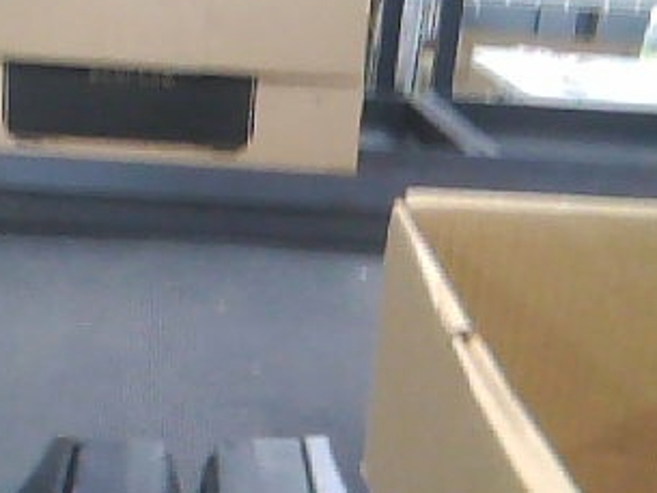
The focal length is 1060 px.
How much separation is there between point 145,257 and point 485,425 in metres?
0.68

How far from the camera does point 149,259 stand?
0.99 metres

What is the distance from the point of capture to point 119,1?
0.99 metres

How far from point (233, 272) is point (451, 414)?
0.60 meters

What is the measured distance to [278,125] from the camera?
1080 millimetres

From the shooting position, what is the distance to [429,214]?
539 millimetres

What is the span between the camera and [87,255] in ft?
3.23

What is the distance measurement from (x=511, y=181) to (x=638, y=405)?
1.453ft

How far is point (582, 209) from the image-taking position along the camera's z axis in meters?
0.54

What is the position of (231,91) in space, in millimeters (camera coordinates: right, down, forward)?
(-95, -154, 1054)

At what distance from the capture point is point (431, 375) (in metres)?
0.44

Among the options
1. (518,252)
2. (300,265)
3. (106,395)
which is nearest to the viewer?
(518,252)

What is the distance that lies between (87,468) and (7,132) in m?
0.97

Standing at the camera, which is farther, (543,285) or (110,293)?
(110,293)

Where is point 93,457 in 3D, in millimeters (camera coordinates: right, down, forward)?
(-21, 19, 96)

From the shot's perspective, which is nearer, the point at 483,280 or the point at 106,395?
the point at 483,280

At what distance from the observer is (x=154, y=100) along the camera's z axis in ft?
3.40

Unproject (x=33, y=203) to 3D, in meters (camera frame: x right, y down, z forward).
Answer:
(-0.292, -0.042, 1.033)

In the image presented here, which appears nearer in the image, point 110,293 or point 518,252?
point 518,252

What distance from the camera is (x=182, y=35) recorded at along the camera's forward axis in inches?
40.20

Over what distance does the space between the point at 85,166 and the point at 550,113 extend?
2.173ft

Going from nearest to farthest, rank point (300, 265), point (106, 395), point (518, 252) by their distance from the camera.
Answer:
point (518, 252) → point (106, 395) → point (300, 265)

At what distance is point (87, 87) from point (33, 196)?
0.12 meters
